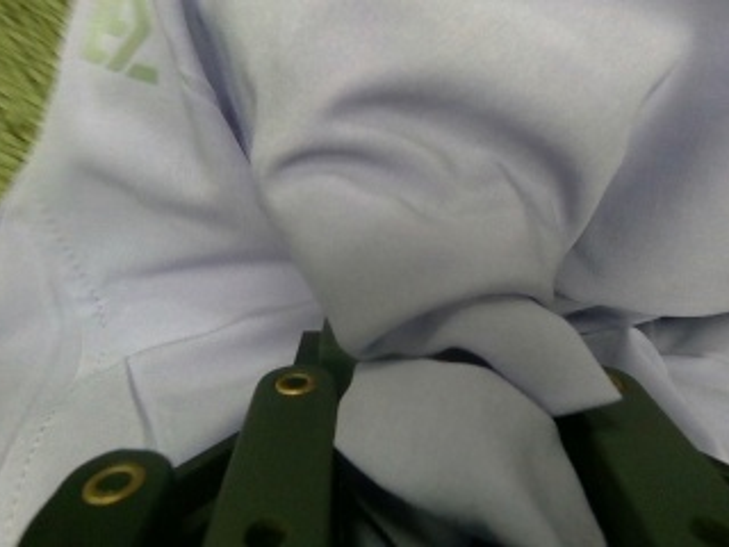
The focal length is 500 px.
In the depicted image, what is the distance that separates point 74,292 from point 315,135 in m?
0.09

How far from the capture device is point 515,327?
7.2 centimetres

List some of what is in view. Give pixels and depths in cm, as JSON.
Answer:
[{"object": "cloth", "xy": [438, 172], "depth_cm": 7.6}]

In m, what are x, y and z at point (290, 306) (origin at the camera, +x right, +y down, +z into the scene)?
(-0.017, 0.008, 0.116)

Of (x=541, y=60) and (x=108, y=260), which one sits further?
(x=108, y=260)

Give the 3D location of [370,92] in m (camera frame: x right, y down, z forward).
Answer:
(0.001, -0.027, 0.073)

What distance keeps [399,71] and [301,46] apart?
0.02 metres

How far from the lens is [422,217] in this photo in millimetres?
75

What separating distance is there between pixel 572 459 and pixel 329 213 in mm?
49

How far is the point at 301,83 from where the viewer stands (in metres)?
0.08

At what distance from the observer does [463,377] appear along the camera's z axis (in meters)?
0.07

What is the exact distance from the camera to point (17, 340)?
13.4 cm

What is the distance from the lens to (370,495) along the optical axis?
6.2cm

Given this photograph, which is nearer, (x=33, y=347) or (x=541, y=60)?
(x=541, y=60)

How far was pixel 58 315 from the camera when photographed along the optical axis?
0.13m

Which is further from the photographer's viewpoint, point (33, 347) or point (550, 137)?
point (33, 347)

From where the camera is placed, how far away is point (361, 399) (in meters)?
0.07

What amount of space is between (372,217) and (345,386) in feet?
0.09
